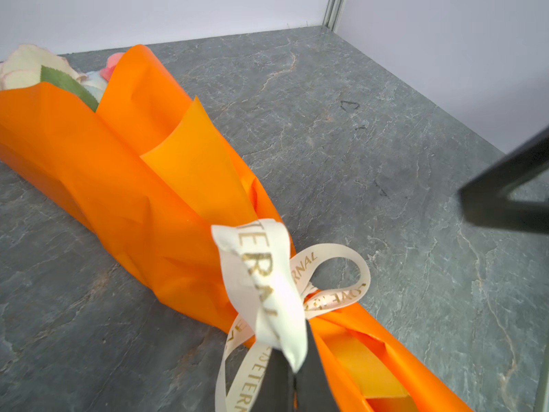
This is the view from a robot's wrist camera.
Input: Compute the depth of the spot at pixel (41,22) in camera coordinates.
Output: 35.6 centimeters.
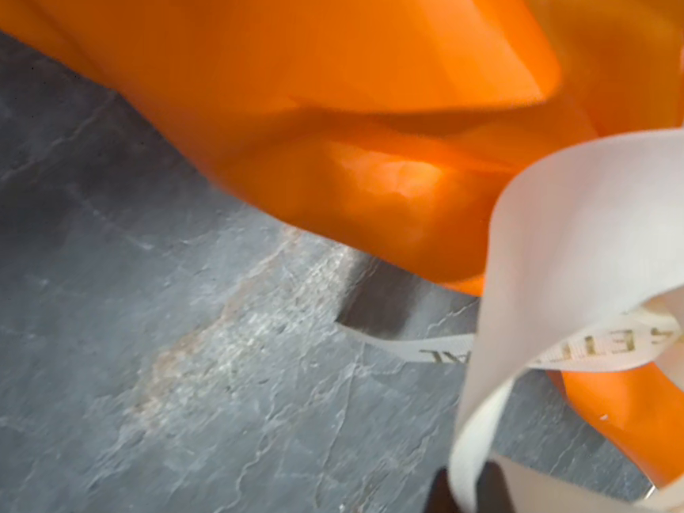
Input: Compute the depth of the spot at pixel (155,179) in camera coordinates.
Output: 13.6 centimeters.
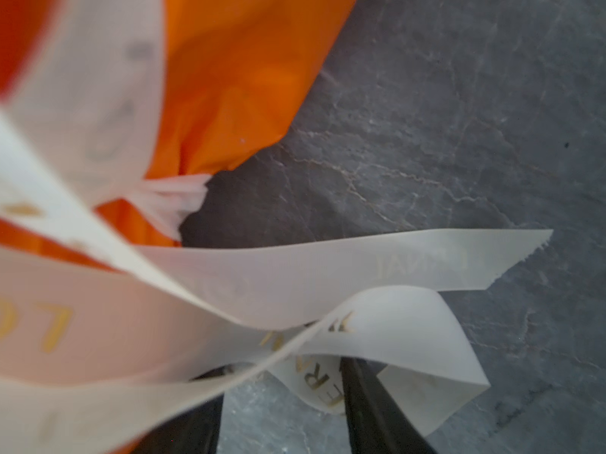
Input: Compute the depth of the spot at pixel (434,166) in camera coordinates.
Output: 11.0 centimeters.
